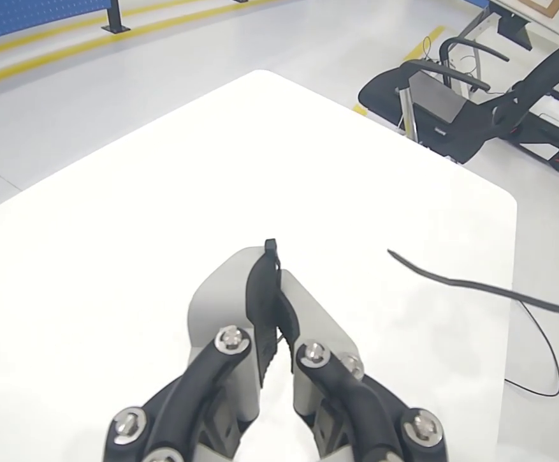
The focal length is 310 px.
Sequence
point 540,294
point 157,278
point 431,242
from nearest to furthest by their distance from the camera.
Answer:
point 157,278
point 431,242
point 540,294

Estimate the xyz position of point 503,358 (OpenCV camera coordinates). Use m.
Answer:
(0.268, 0.151, 0.343)

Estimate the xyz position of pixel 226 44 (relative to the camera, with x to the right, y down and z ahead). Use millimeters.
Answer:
(-388, -1350, 2339)

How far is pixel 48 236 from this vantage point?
32.7cm

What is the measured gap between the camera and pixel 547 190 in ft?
6.286

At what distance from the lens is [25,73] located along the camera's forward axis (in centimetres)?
164.8

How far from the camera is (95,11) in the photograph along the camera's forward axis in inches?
78.14

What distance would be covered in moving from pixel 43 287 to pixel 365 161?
0.501m

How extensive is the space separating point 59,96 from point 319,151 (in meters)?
1.691

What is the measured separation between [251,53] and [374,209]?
2249 millimetres

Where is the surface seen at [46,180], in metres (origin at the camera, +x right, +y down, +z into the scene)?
(-0.294, -0.065, 0.378)

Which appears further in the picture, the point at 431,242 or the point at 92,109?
the point at 92,109

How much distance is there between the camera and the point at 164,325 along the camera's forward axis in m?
0.290

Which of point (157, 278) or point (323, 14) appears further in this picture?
point (323, 14)

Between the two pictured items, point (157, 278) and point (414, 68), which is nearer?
point (157, 278)

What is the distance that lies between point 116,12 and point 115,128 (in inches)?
41.78

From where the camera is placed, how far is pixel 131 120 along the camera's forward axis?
5.157 ft

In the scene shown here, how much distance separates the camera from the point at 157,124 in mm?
497

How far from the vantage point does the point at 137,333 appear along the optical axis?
27.8cm

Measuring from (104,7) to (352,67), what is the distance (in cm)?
173.8

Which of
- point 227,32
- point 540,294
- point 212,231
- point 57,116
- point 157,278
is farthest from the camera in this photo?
point 227,32

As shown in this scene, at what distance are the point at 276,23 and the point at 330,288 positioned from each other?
3071mm

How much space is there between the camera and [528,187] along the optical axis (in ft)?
6.192
